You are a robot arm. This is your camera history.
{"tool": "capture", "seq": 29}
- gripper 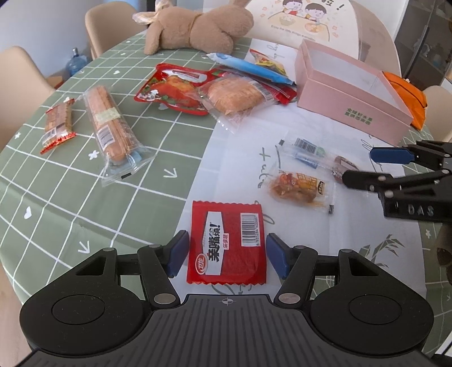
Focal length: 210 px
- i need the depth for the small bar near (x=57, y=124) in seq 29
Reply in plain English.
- Somewhere near 201 mm.
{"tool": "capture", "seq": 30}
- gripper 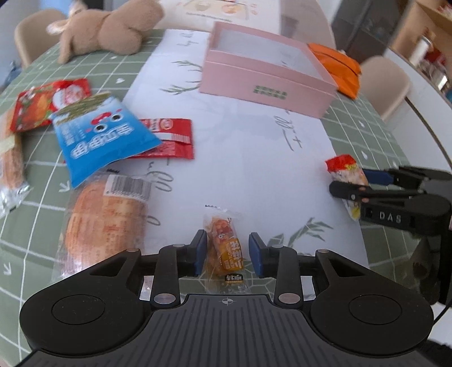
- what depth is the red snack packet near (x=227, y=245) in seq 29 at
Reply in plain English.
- Close to 160 mm.
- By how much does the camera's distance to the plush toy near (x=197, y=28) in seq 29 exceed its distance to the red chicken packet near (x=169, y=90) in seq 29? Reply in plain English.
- Around 76 mm, I think.
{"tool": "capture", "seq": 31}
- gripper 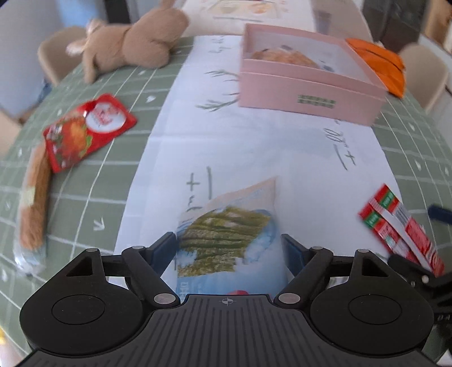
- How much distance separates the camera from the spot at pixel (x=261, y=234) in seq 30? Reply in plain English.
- Close to 184 mm.
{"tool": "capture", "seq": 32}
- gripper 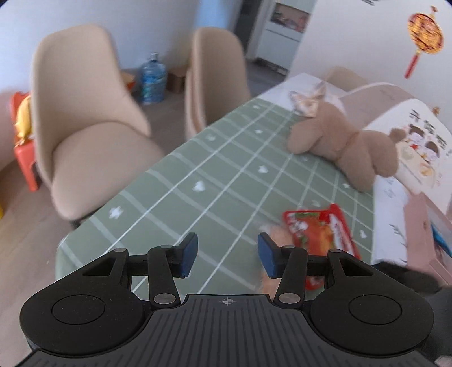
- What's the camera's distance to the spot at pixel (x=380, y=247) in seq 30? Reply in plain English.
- Estimated at 201 mm.
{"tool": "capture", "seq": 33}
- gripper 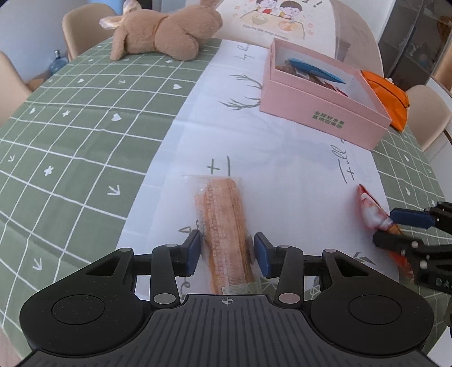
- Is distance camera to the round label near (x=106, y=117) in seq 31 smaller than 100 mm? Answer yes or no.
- No
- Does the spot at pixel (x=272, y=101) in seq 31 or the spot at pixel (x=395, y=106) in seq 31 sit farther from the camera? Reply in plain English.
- The more distant is the spot at pixel (x=395, y=106) in seq 31.
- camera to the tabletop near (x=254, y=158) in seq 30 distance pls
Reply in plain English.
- 230 mm, roughly.
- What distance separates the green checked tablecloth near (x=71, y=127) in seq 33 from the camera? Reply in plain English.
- About 220 mm from the camera.
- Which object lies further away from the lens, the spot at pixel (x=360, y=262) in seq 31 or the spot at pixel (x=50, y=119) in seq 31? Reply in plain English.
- Probably the spot at pixel (x=50, y=119) in seq 31.
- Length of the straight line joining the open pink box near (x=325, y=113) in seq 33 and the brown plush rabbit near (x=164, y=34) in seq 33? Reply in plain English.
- About 319 mm, straight-line.
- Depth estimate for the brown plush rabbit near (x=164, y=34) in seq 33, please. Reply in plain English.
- Estimated at 310 mm.
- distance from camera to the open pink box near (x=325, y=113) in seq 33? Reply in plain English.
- Maybe 256 mm.
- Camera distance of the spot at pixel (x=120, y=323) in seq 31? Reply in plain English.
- Roughly 45 mm from the viewpoint.
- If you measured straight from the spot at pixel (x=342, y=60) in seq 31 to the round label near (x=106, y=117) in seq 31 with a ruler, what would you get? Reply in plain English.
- Around 415 mm, point to point.
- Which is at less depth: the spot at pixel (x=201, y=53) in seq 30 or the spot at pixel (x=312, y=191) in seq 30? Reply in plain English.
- The spot at pixel (x=312, y=191) in seq 30, I think.
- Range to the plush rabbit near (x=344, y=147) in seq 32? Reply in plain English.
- Around 336 mm.
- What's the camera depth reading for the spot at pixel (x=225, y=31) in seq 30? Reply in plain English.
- Looks like 348 mm.
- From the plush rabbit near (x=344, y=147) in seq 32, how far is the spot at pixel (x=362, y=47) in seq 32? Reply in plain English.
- About 1653 mm, straight-line.
